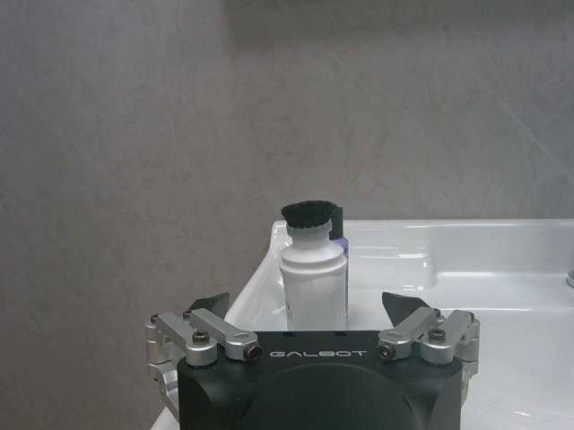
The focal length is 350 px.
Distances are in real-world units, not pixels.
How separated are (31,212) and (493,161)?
2.341 feet

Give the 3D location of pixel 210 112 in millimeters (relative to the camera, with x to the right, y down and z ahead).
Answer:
(-112, -153, 501)

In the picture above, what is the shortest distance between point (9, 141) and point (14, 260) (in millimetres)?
207

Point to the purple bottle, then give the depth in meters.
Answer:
(338,225), 0.321 meters

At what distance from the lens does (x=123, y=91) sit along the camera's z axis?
0.51m

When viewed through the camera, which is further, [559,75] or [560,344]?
[559,75]

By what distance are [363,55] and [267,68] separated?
0.417ft

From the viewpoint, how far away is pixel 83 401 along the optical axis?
0.66m

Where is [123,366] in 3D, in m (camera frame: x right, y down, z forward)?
(-0.297, 0.265, 0.629)

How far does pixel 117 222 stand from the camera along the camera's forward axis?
0.56m

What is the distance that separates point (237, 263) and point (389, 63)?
355 millimetres

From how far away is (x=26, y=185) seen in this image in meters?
0.58

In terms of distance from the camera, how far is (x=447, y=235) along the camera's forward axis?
0.47m

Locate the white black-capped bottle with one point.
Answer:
[313,272]

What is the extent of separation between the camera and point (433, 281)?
0.44 metres

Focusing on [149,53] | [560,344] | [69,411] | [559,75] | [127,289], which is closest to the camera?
[560,344]

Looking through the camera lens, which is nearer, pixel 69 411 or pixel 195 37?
pixel 195 37

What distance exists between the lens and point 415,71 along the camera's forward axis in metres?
0.45

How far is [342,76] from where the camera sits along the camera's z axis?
1.520 feet
